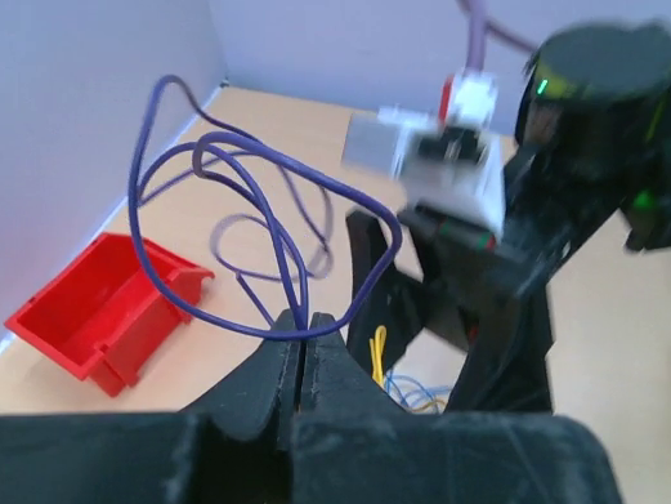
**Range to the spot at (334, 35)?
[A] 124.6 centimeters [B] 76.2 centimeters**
[B]

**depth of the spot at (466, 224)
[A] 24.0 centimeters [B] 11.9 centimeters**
[A]

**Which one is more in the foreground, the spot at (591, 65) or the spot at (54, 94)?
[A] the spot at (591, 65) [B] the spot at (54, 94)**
[A]

